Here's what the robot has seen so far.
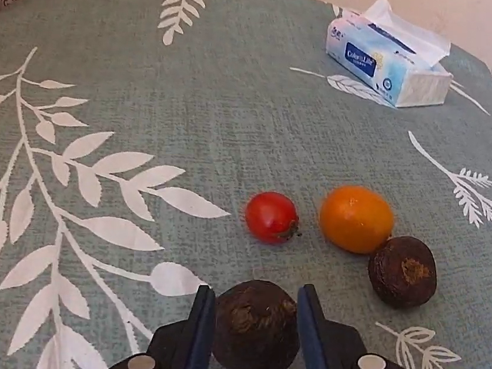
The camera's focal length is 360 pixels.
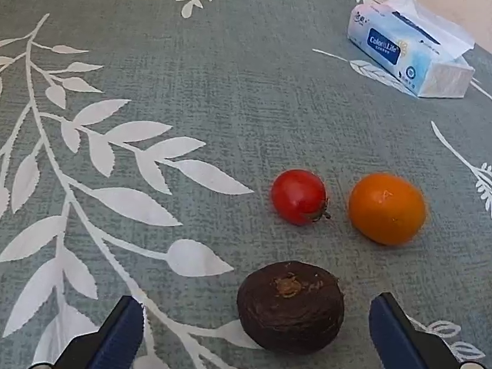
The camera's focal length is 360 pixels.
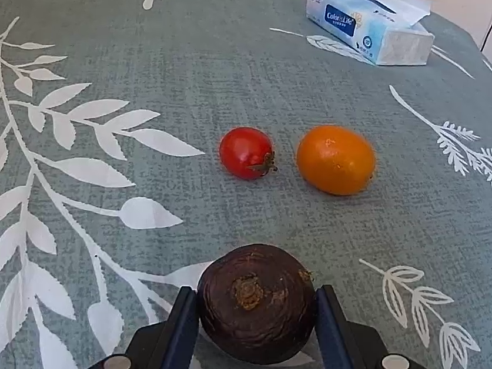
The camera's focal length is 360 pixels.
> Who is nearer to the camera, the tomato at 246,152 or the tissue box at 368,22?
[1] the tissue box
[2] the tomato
[2] the tomato
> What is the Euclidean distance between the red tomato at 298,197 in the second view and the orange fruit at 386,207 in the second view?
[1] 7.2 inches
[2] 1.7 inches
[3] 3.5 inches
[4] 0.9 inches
[2] 1.7 inches
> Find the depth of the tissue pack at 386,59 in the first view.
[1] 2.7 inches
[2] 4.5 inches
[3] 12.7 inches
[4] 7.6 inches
[3] 12.7 inches
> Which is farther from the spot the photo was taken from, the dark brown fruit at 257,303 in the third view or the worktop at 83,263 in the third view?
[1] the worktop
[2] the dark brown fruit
[1] the worktop
